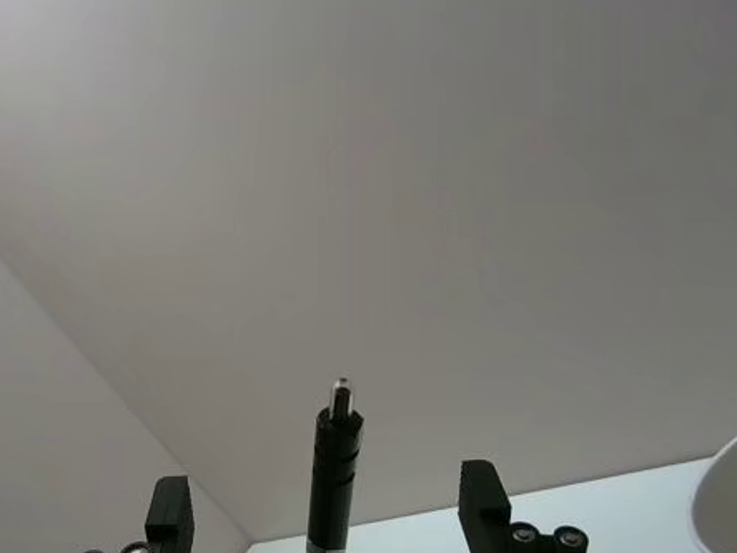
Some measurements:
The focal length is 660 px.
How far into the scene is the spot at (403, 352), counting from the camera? 56.0 cm
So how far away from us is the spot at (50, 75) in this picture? 59.4 cm
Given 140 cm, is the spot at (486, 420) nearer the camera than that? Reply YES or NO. YES
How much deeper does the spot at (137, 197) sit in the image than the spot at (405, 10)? 22.0 cm
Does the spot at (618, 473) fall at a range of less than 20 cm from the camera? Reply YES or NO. NO
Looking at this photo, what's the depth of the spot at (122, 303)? 75.7 cm
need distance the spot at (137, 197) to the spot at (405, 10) 34.2 cm
